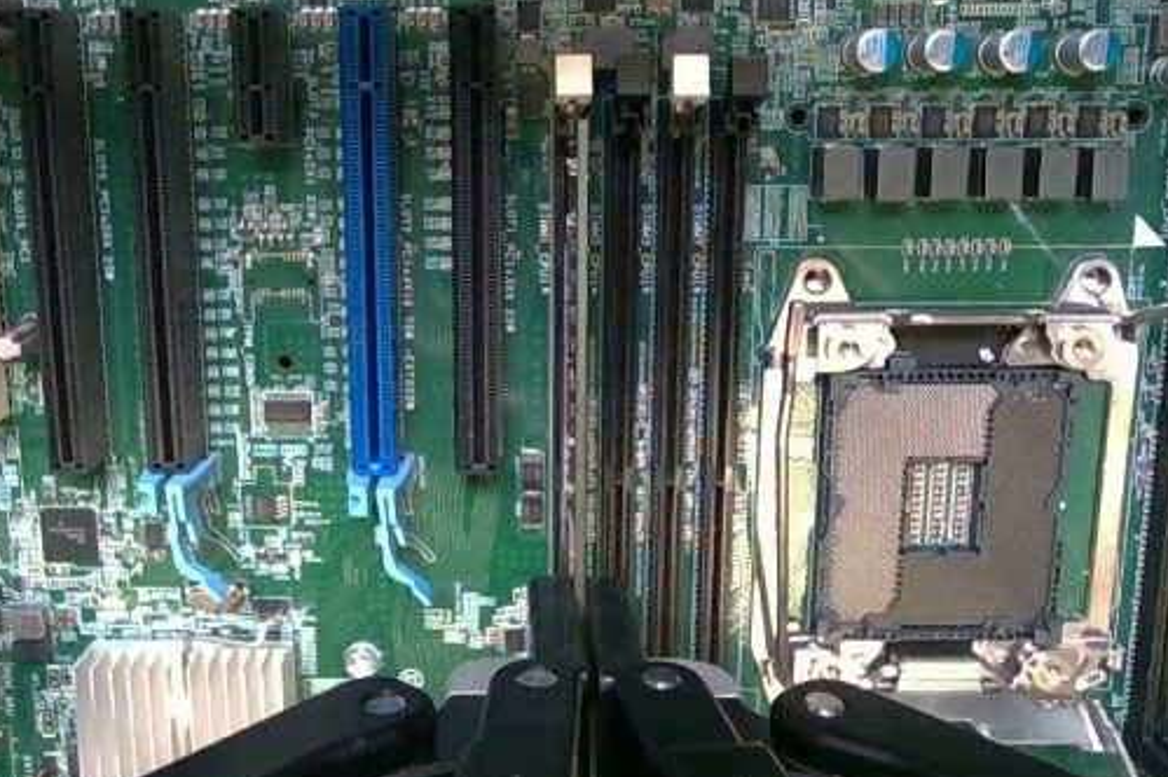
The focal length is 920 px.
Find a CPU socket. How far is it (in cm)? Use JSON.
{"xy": [942, 497], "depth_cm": 19.1}
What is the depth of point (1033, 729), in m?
0.186
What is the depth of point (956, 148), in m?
0.176
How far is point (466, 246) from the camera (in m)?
0.179
